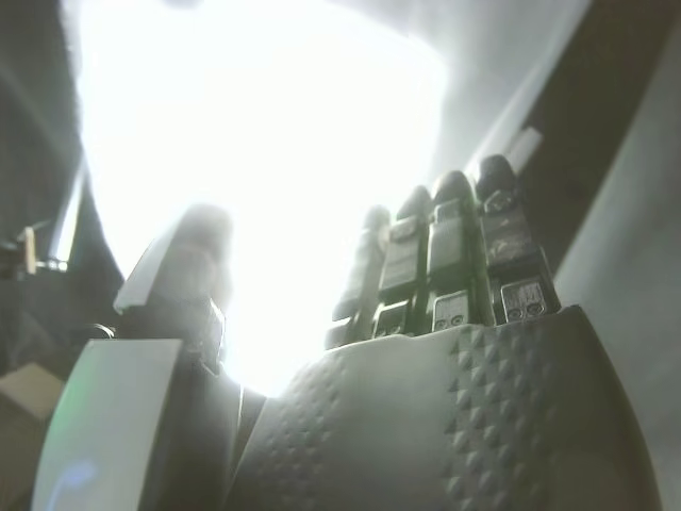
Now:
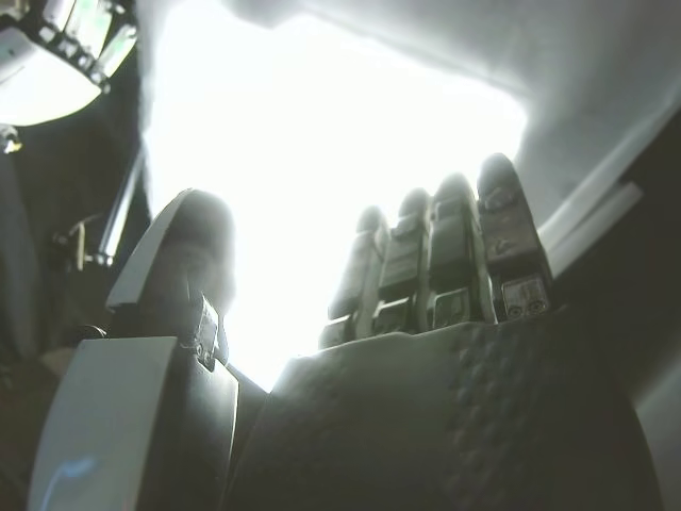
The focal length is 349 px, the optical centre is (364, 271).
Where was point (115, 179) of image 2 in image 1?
[59, 184]
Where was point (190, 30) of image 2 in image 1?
[118, 27]
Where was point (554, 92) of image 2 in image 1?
[457, 55]
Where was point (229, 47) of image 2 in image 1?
[158, 40]
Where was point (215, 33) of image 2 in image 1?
[142, 28]
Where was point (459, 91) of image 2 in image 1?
[375, 62]
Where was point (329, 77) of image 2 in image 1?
[256, 60]
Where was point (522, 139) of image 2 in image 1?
[436, 101]
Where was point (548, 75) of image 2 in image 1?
[450, 40]
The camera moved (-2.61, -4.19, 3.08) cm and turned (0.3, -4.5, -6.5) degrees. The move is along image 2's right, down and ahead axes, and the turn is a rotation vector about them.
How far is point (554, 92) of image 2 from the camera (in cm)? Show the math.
In image 1: (457, 55)
Lens distortion: small
Without the rotation = (457, 55) rotated by (-0.3, 4.5, 6.5) degrees = (511, 65)
Disparity in x = 511 - 554 = -43 px
Pixels from centre = 511 - 364 = 147 px
Depth = (focal length * move right - pixels from centre * move ahead) / disparity = (349 * (-2.61) - 147 * 3.08) / (-43) = (-910.89 - 452.76) / (-43) = -1363.65 / (-43) = 31.7 cm
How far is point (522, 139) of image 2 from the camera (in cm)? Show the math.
In image 1: (436, 101)
Lens distortion: small
Without the rotation = (436, 101) rotated by (-0.3, 4.5, 6.5) degrees = (484, 111)
Disparity in x = 484 - 522 = -38 px
Pixels from centre = 484 - 364 = 120 px
Depth = (focal length * move right - pixels from centre * move ahead) / disparity = (349 * (-2.61) - 120 * 3.08) / (-38) = (-910.89 - 369.6) / (-38) = -1280.49 / (-38) = 33.7 cm
